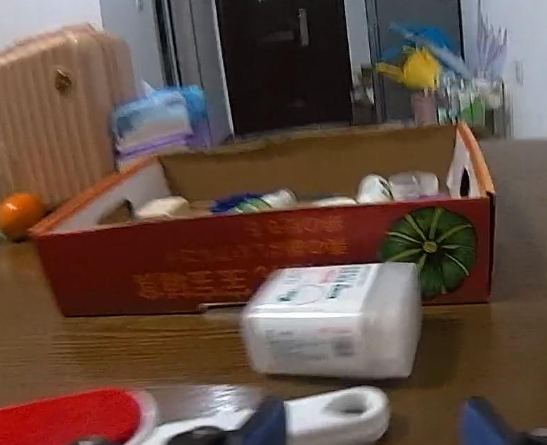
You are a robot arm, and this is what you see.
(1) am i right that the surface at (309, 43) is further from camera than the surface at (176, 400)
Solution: yep
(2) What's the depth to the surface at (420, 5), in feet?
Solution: Roughly 9.2 ft from the viewpoint.
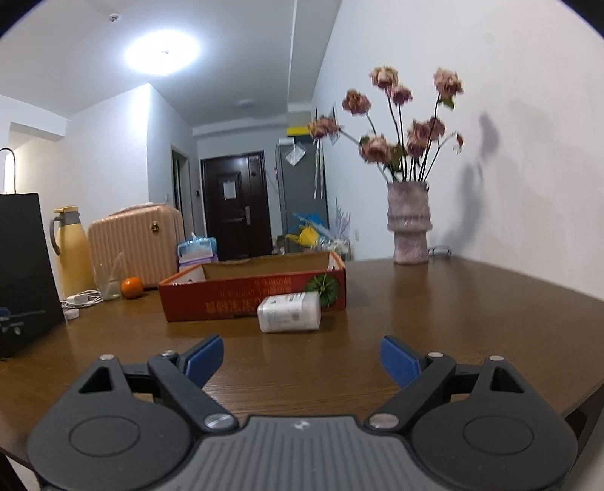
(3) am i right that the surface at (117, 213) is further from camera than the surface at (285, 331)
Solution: yep
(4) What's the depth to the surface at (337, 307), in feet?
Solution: Roughly 1.5 ft from the viewpoint.
